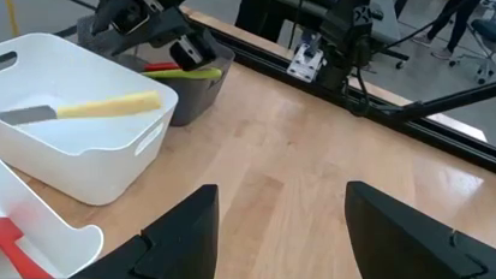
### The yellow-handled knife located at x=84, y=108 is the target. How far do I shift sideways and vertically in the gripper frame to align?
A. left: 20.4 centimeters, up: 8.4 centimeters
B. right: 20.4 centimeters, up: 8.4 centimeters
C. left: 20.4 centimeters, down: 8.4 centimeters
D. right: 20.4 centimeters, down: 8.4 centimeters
C

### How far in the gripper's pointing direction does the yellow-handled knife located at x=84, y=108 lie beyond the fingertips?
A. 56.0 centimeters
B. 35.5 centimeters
B

